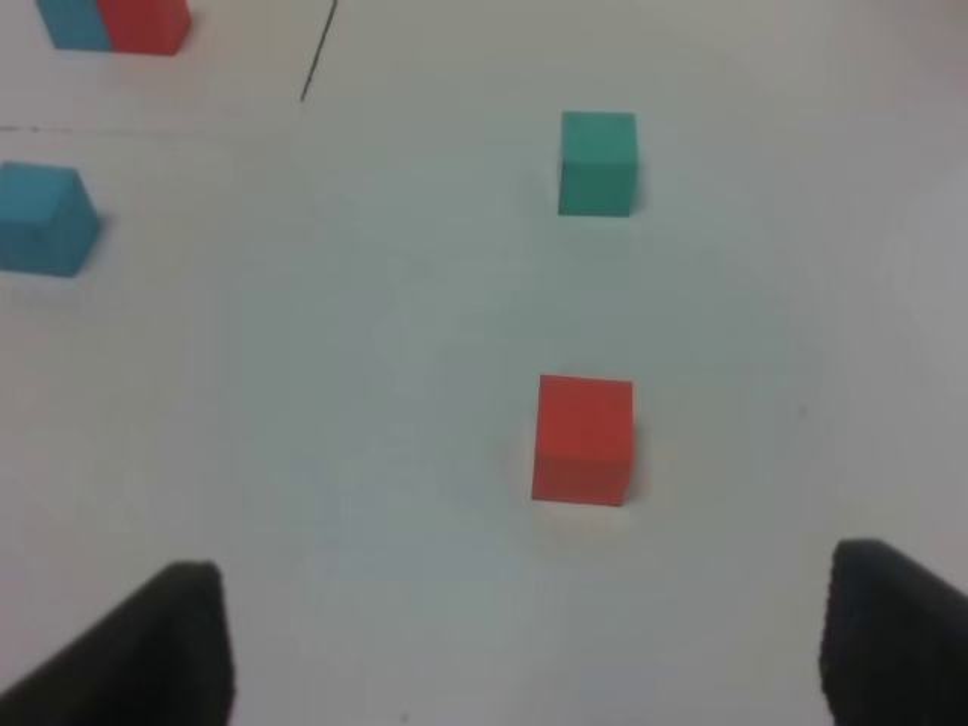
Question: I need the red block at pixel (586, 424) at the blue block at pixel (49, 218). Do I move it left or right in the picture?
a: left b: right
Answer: a

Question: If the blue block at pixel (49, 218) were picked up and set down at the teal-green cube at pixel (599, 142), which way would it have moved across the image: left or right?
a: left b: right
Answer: b

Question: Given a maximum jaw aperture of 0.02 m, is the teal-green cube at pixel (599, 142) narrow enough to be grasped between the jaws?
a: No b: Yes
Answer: a

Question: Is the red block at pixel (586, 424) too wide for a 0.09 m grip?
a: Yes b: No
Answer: b

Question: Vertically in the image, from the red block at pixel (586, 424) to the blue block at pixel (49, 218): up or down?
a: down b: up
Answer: b

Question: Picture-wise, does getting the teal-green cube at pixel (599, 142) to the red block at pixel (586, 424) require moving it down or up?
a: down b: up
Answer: a

